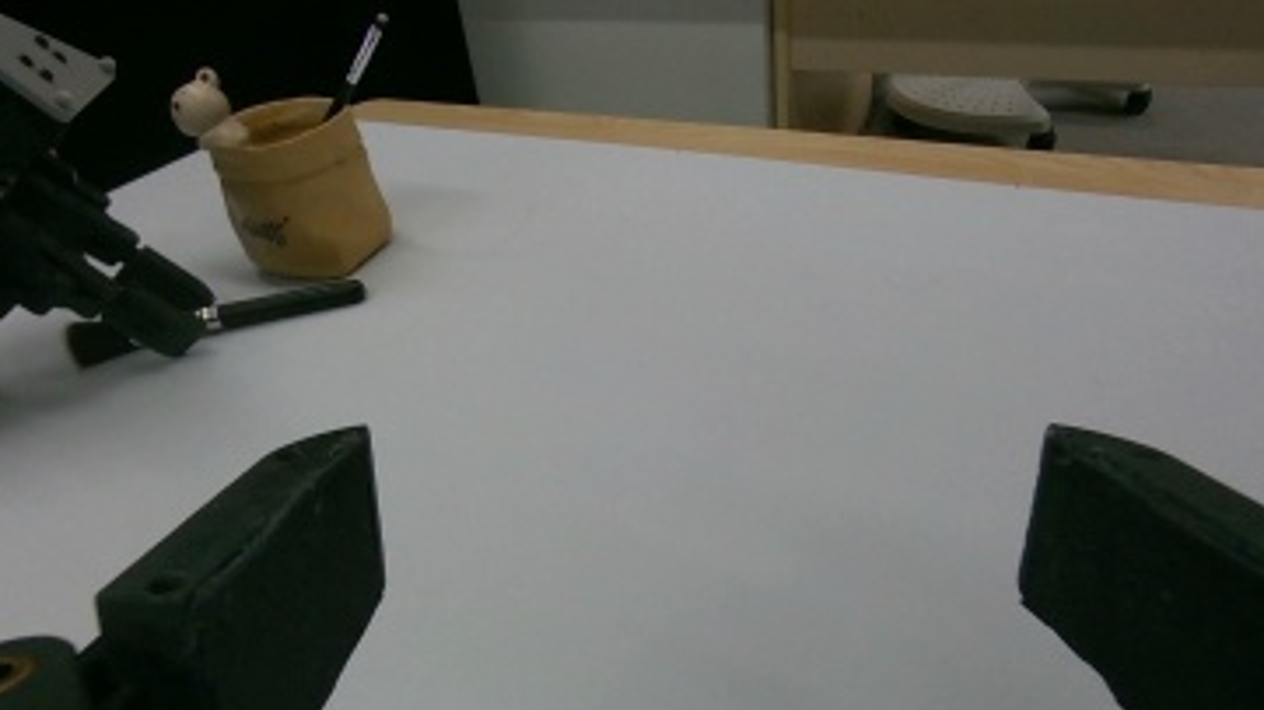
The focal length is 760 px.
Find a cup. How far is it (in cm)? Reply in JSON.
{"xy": [302, 194], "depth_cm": 38.2}
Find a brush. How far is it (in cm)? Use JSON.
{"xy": [99, 344], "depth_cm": 37.6}
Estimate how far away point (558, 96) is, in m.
1.677
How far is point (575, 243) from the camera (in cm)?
41.1
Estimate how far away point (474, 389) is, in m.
0.320
